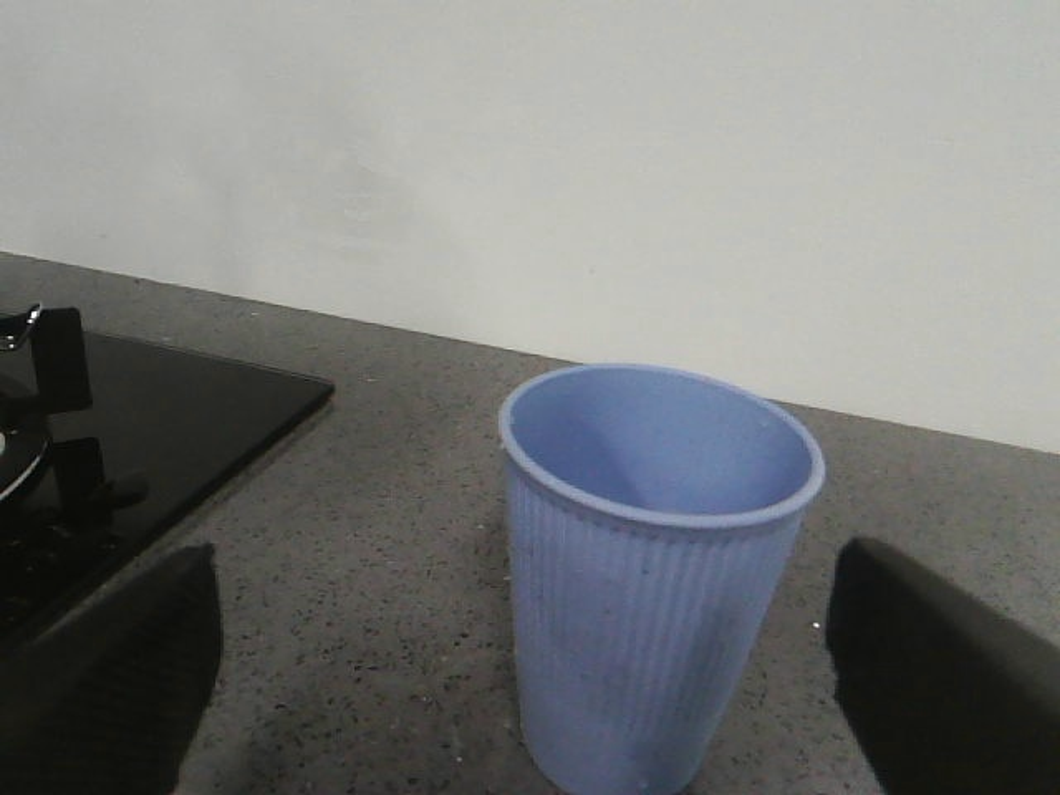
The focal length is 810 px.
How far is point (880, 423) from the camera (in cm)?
45.9
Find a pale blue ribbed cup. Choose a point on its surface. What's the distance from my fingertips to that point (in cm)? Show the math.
Where the fingertips would meet: pixel (541, 600), depth ~ 11.7 cm
Pale blue ribbed cup: pixel (664, 484), depth ~ 24.4 cm
Forward = object depth - fingertip depth = 24.4 - 11.7 = 12.7 cm
Right of the fingertips ~ 3.8 cm
Down from the fingertips ~ 0.0 cm
Total distance = sqrt(forward**2 + right**2 + down**2) = sqrt(12.7**2 + 3.8**2 + 0.0**2) = 13.3 cm
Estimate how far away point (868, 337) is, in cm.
45.9
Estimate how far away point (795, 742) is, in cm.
25.7
